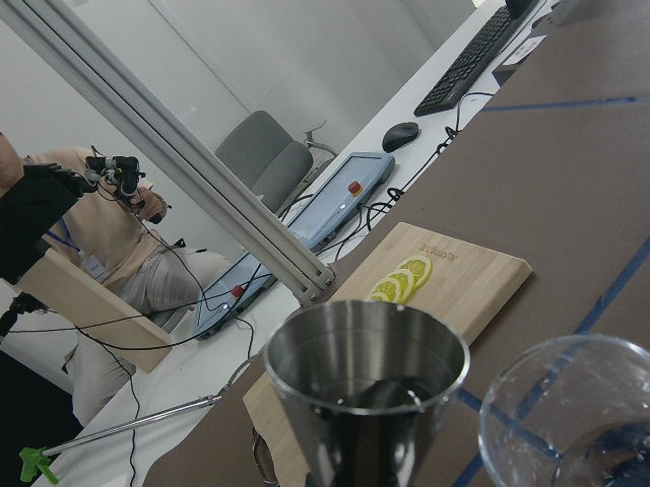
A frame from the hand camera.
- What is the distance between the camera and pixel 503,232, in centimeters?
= 53.5
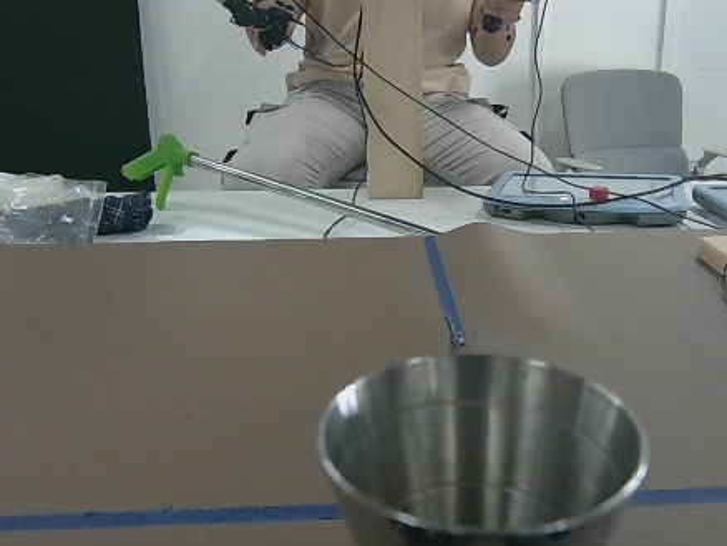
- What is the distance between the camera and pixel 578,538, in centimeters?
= 16.2
